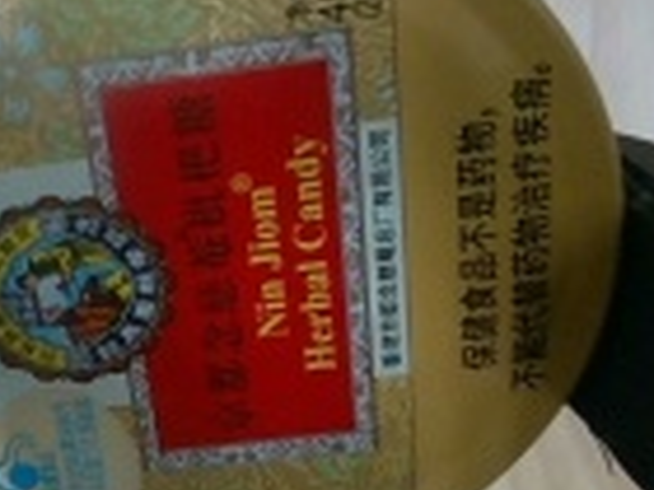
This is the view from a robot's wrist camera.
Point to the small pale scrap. There isn't a small pale scrap in this view.
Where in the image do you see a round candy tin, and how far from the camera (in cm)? [207, 212], 8.1 cm
